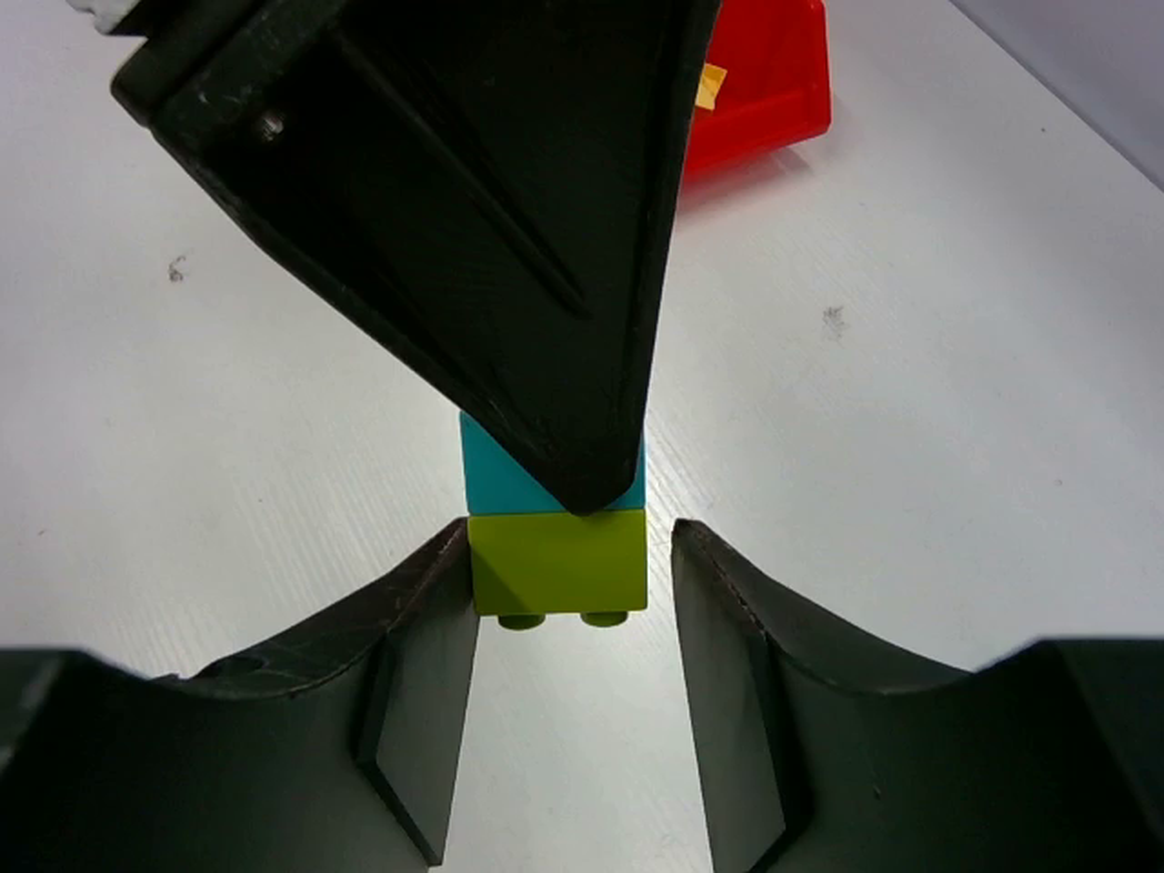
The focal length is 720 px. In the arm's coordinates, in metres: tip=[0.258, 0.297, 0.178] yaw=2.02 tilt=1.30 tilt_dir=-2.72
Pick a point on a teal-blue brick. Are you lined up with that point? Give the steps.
Teal-blue brick: pixel (499, 486)
Going straight down, the gripper lands at: (575, 533)
Gap right in the picture ≈ -0.016 m
Gap up in the picture ≈ 0.002 m
Picture right, in the arm's axes = (cos(yaw), sin(yaw)) = (cos(2.02), sin(2.02)) = (-0.434, 0.901)
Picture up, in the arm's axes = (-sin(yaw), cos(yaw)) = (-0.901, -0.434)
Move = gap right × picture right + gap up × picture up = -0.016 × (-0.434, 0.901) + 0.002 × (-0.901, -0.434) = (0.005, -0.015) m
Target = tip + move = (0.258, 0.297) + (0.005, -0.015) = (0.263, 0.282) m
Distance to move = √(0.005² + (-0.015)²) = 0.016 m
Lined up (within 0.02 m)? 0.016 < 0.02, so yes
